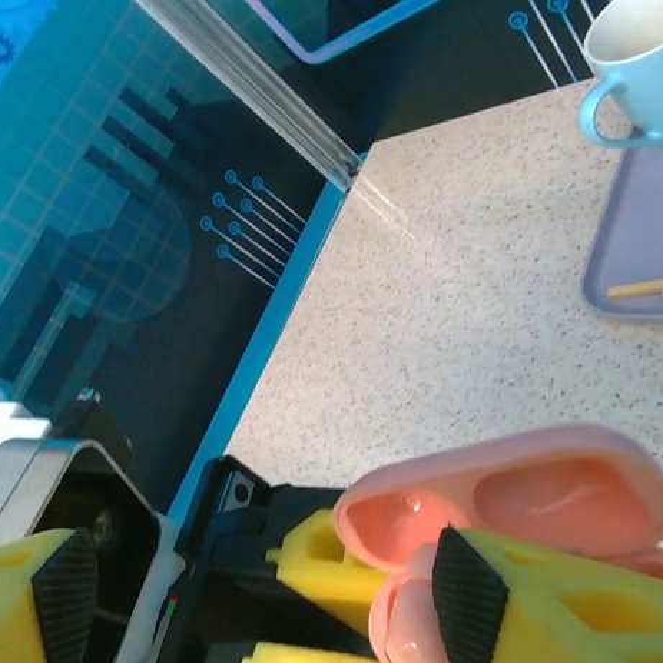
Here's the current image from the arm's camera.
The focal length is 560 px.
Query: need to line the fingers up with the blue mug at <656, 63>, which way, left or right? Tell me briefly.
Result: To reach the blue mug at <656, 63>, the hand has to go right.
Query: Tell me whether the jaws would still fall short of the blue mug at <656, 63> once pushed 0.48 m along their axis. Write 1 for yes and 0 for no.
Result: 0
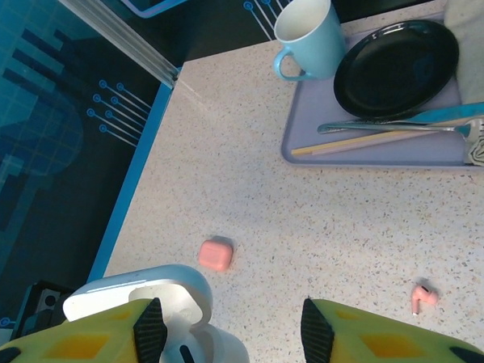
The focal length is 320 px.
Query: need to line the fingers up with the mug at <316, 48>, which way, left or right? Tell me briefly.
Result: To reach the mug at <316, 48>, the hand has to go right.
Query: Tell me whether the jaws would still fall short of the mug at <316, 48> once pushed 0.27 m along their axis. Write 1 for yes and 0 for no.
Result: 1
